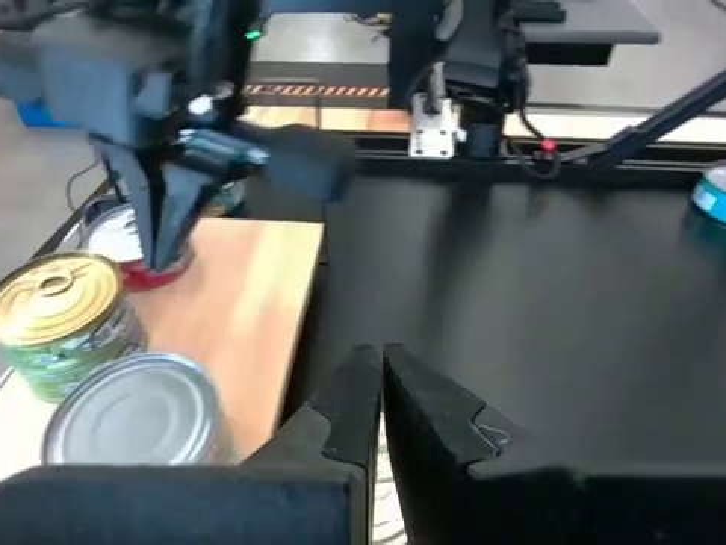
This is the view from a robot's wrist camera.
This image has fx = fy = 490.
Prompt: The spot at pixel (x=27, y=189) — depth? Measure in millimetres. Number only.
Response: 2039

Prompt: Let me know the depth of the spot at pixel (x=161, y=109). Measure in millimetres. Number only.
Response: 183

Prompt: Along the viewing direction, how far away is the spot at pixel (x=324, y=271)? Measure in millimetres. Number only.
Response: 476

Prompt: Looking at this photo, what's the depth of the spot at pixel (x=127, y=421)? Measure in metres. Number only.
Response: 0.235

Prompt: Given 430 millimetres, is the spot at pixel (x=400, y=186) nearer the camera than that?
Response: Nope

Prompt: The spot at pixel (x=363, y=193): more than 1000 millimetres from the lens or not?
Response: Nope

